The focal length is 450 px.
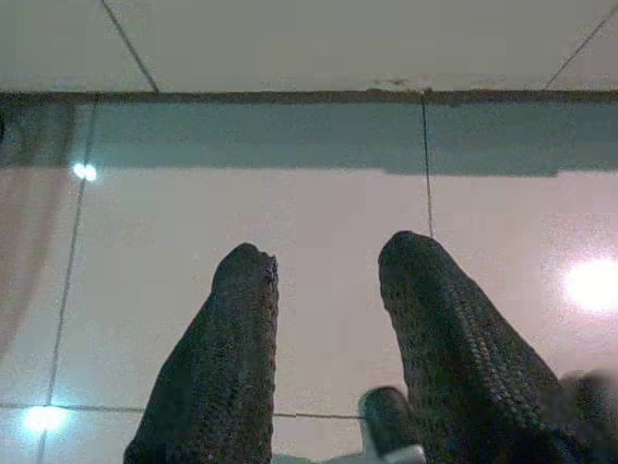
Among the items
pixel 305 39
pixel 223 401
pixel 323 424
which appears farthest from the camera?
pixel 323 424

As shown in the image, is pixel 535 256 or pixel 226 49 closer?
pixel 226 49

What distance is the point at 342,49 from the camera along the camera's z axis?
1.760ft

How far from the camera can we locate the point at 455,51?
53.6 centimetres

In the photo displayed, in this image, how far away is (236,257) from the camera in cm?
9.5

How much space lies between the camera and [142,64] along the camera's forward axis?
581 millimetres

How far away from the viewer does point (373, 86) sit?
0.608 meters

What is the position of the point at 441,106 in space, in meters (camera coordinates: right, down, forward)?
(0.225, -0.213, 0.747)

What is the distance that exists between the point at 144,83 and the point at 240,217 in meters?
0.244

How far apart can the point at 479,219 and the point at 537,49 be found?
26.2 cm

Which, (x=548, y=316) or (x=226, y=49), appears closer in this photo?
(x=226, y=49)

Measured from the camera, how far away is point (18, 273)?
0.682m

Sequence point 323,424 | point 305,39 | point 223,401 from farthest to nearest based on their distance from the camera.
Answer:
point 323,424 → point 305,39 → point 223,401

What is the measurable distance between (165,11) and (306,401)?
21.05 inches

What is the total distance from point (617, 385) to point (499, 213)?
293 mm

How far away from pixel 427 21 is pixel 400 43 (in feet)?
0.142

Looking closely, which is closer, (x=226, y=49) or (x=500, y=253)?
(x=226, y=49)

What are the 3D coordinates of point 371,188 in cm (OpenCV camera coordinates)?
(10.1, -7.0, 71.2)

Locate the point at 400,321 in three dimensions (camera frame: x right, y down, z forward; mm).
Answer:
(18, 18, 89)

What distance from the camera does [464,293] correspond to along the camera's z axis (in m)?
0.073

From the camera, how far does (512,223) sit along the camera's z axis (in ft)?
2.282

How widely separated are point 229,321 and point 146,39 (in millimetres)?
559

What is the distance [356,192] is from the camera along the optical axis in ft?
2.329
